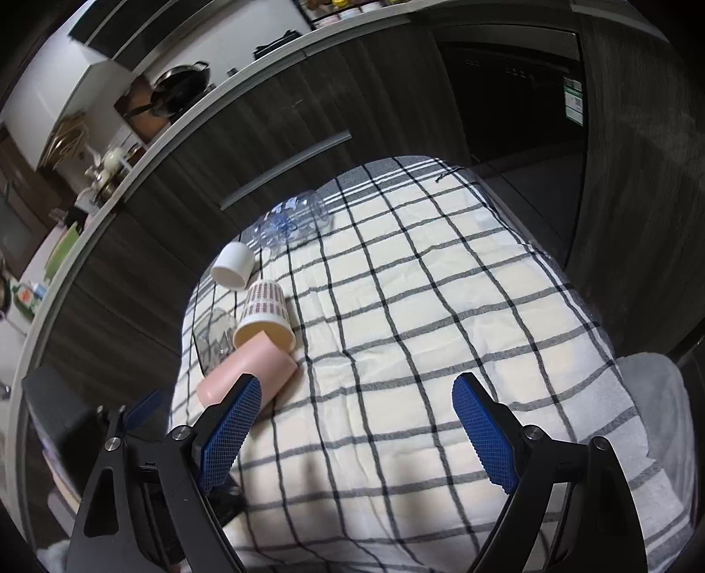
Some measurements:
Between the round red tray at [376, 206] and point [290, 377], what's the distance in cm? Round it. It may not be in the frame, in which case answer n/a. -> n/a
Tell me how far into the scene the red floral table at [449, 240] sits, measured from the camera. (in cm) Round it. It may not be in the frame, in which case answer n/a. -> n/a
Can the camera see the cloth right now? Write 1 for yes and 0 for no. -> 1
